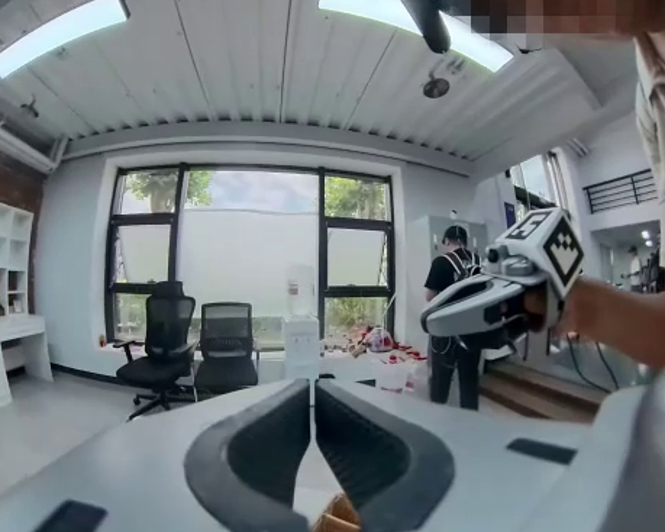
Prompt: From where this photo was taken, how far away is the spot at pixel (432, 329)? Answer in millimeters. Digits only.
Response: 209

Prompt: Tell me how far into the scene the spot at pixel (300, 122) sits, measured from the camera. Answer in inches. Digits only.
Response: 87

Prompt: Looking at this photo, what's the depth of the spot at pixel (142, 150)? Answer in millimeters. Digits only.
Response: 1834

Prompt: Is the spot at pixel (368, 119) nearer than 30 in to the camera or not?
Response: No.

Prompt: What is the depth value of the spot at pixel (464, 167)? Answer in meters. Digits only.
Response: 2.90

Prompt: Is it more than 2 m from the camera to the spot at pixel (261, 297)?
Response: Yes.

